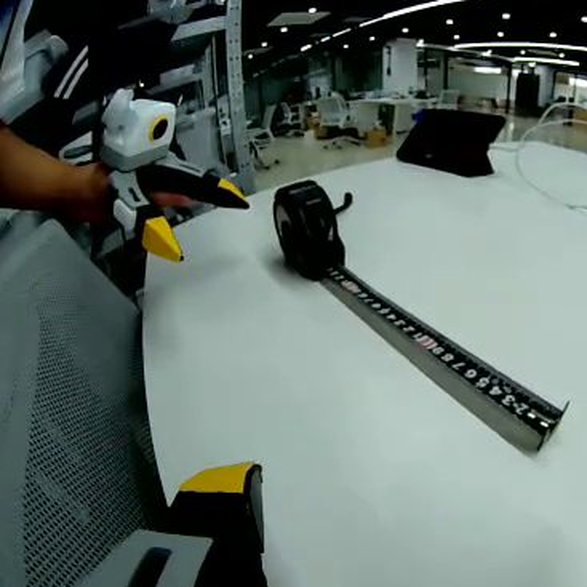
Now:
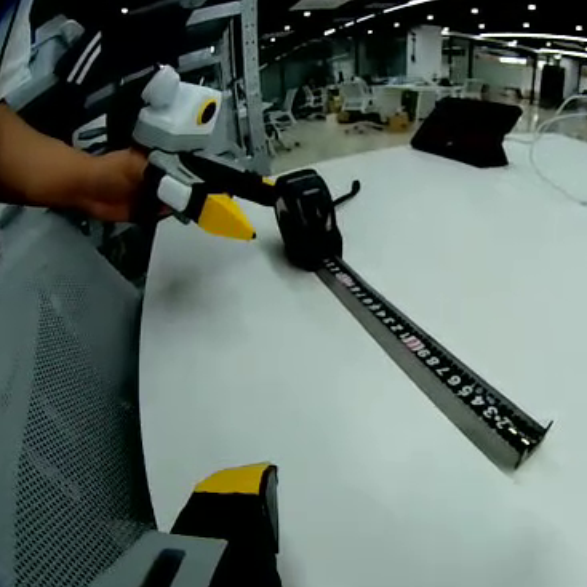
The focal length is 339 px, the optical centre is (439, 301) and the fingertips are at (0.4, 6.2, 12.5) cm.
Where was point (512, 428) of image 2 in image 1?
[531, 413]
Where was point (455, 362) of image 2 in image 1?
[469, 357]
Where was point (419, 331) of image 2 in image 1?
[431, 331]
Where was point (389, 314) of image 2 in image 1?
[399, 316]
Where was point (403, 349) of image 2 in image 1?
[417, 348]
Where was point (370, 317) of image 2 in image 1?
[380, 320]
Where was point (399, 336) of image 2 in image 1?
[411, 336]
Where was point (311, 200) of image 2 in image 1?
[313, 210]
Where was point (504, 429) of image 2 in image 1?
[523, 414]
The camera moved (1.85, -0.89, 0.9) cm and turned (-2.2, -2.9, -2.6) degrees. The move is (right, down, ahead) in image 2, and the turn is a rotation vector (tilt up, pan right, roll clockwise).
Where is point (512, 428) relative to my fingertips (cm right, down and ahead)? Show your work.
Match in image 1: (531, 413)
Lens distortion: small
Without the rotation = (531, 413) rotated by (2.2, 2.9, 2.6) degrees = (544, 405)
Disparity in x = 544 − 512 = 32 px
Pixels from centre = 544 − 439 = 105 px
Depth = (focal length × move right − pixels from centre × move ahead) / disparity = (339 × 1.85 − 105 × 0.9) / 32 = (627.15 − 94.5) / 32 = 532.65 / 32 = 16.6 cm
Right of the camera ≈ 3.8 cm
Down from the camera ≈ 6.6 cm
Offset = (right, down, depth) − fingertips = (3.8, 6.6, 16.6) − (0.4, 6.2, 12.5) = (3.4, 0.4, 4.1) cm
Between the fingers? no
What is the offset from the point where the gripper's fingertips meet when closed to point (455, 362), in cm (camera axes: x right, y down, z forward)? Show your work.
Match in image 1: (469, 357)
Lens distortion: small
Without the rotation = (469, 357) rotated by (2.2, 2.9, 2.6) degrees = (484, 346)
Disparity in x = 484 − 455 = 29 px
Pixels from centre = 484 − 439 = 45 px
Depth = (focal length × move right − pixels from centre × move ahead) / disparity = (339 × 1.85 − 45 × 0.9) / 29 = (627.15 − 40.5) / 29 = 586.65 / 29 = 20.2 cm
Right of the camera = (x − centre x) × depth / focal length = (455 − 439) × 20.2 / 339 = 1.0 cm
Down from the camera = (y − centre y) × depth / focal length = (362 − 301) × 20.2 / 339 = 3.6 cm
Offset = (right, down, depth) − fingertips = (1.0, 3.6, 20.2) − (0.4, 6.2, 12.5) = (0.6, -2.6, 7.7) cm
Between the fingers? no
